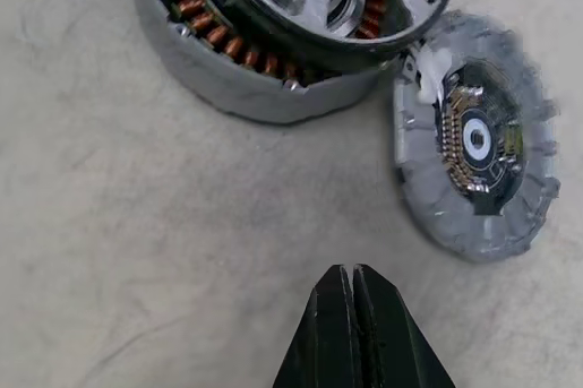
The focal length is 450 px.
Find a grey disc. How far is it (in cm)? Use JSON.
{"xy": [476, 144], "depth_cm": 15.6}
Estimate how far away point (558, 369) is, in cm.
15.8
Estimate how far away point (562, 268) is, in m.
0.172
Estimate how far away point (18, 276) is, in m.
0.105
